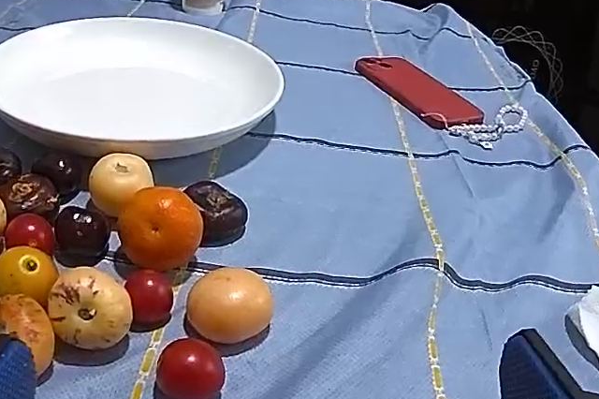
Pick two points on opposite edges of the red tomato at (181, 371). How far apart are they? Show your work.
Actual span ≈ 3.0 cm
Edges: (157, 371), (224, 371)
Span in the image = 224 − 157 = 67 px
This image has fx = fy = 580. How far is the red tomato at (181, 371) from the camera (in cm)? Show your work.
Distance = focal length × actual span / span in the image = 580 × 3.0 / 67 = 26.0 cm
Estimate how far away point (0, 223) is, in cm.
30.3
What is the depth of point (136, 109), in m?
0.465
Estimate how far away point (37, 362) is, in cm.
23.1
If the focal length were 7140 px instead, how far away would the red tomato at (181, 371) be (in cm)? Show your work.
Distance = focal length × actual span / span in the image = 7140 × 3.0 / 67 = 319.7 cm
